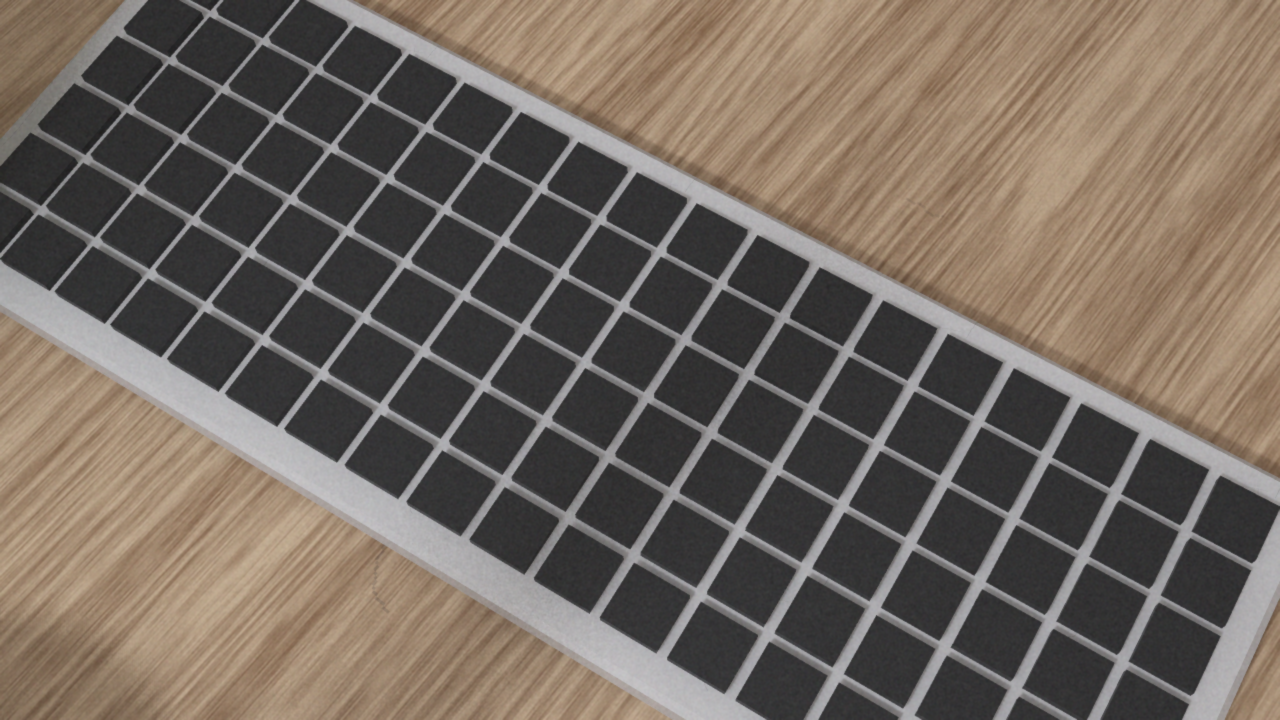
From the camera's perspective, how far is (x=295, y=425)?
1.305ft

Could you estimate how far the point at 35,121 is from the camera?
1.441 feet

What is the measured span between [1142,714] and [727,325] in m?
0.14

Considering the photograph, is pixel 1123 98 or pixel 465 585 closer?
pixel 465 585

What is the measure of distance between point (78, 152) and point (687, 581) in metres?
0.21

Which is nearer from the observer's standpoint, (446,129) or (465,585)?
(465,585)

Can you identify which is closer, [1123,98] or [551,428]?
[551,428]

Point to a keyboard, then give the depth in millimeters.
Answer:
(616,387), 401 millimeters

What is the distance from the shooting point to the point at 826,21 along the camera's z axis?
0.47 m

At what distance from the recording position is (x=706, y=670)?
14.61 inches

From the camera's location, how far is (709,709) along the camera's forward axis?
37.0 centimetres

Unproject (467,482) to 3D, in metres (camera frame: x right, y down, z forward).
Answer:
(-0.043, 0.031, 0.391)

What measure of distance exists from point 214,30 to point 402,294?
104 millimetres

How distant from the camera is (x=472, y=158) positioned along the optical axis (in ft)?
1.41

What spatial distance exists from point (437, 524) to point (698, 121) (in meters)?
0.14

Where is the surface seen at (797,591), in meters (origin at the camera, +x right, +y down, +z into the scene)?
(0.039, 0.057, 0.382)

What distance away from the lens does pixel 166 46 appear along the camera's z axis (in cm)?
44.6

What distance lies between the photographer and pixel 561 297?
0.41 m
